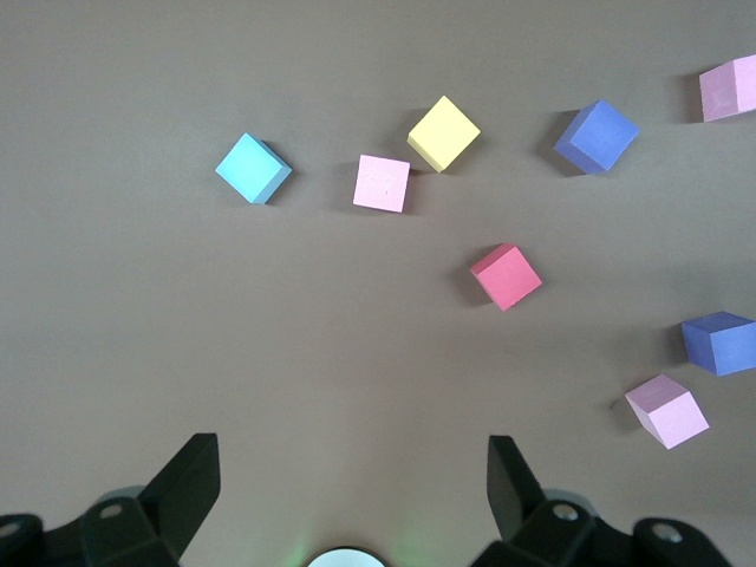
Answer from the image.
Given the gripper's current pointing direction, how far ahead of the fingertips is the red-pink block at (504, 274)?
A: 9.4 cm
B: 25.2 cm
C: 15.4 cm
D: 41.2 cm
D: 41.2 cm

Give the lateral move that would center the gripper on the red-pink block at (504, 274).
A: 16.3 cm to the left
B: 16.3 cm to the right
B: 16.3 cm to the right

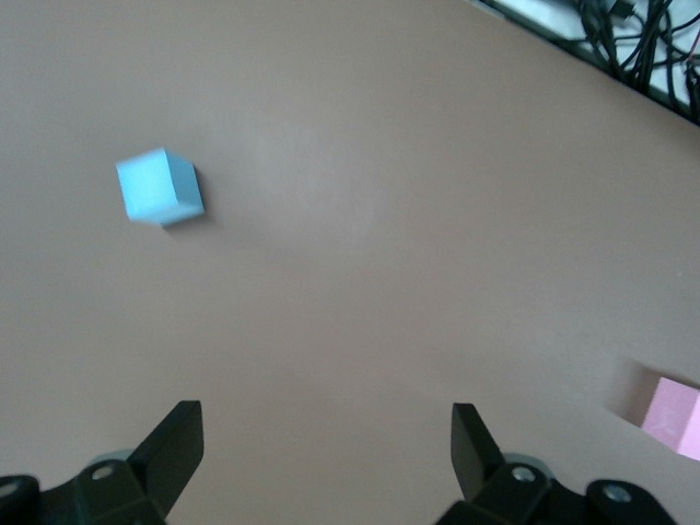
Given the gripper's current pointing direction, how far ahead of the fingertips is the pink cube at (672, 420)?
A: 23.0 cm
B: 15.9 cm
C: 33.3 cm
A: 23.0 cm

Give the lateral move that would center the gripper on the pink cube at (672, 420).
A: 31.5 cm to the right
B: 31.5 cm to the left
A: 31.5 cm to the right

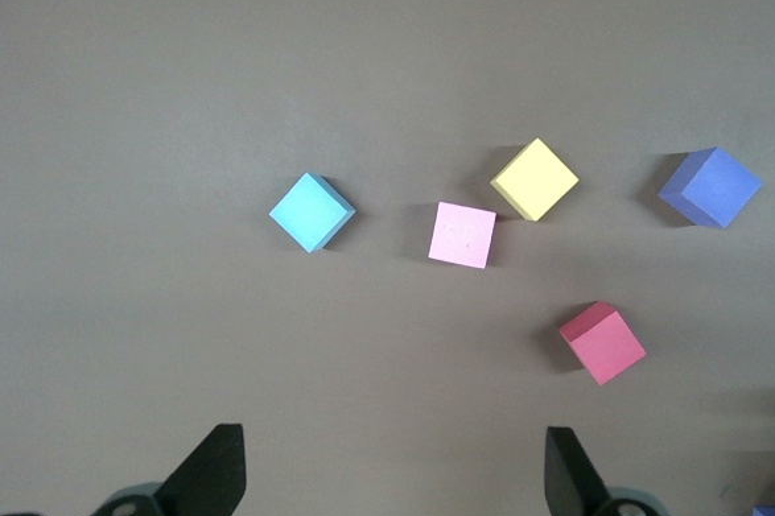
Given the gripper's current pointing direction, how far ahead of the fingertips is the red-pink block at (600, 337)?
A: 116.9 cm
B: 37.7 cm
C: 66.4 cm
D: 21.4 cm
B: 37.7 cm

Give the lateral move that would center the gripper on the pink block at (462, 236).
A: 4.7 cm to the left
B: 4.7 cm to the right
B: 4.7 cm to the right

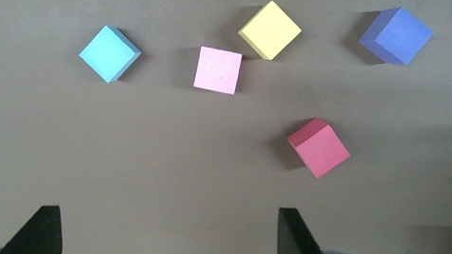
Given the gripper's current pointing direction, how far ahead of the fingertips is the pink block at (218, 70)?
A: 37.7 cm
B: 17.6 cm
A: 37.7 cm

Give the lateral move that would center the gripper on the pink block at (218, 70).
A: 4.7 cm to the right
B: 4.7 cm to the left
A: 4.7 cm to the right

